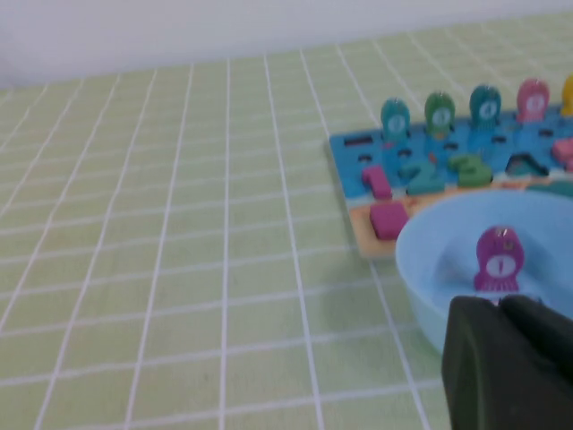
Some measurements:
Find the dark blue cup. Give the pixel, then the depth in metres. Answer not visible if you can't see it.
not visible
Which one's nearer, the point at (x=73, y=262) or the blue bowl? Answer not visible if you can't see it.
The blue bowl
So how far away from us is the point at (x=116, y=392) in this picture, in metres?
0.312 m
